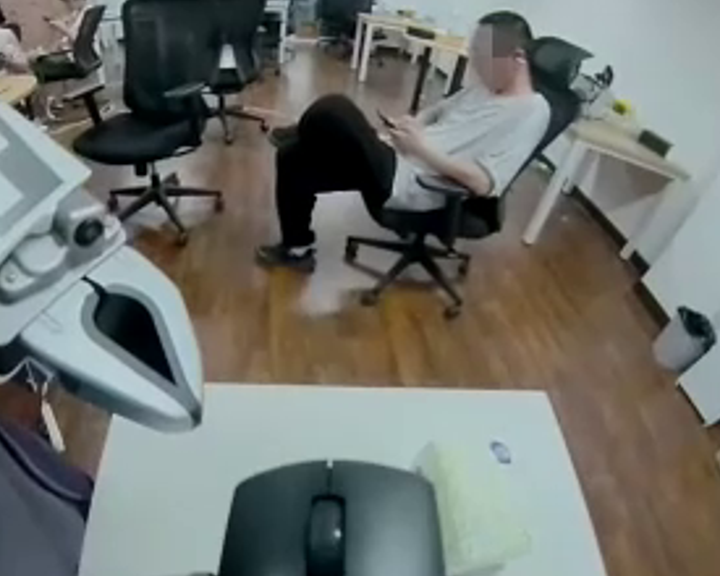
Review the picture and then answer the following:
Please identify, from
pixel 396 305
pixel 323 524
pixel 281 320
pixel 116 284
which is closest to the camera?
pixel 323 524

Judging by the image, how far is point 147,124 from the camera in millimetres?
1894

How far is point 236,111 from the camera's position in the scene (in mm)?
3411

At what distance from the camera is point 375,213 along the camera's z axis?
163.6cm

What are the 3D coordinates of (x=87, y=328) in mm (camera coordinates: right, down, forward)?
(-143, 15, 184)

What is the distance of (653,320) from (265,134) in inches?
126.58

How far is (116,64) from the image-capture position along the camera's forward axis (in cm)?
413.6

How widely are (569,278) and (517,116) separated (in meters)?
1.377

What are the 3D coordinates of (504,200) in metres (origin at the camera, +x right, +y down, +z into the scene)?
(0.584, -0.372, 1.629)

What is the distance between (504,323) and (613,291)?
103.9cm

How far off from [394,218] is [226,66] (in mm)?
2219

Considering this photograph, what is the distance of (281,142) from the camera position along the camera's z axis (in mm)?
1691

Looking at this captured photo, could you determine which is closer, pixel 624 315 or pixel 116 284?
pixel 116 284

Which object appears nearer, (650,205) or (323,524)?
(323,524)

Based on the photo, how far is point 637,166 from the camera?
2.700 meters

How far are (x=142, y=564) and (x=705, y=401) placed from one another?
246.7cm

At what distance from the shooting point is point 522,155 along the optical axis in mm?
1429

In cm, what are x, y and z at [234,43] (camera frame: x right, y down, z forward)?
(-89.7, -187.8, 282.8)

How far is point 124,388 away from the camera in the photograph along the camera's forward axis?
0.589 feet

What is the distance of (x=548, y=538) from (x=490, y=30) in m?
1.545

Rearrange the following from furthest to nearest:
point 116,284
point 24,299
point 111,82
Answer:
point 111,82
point 116,284
point 24,299

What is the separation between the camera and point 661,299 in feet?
7.258

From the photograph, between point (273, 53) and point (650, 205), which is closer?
point (650, 205)
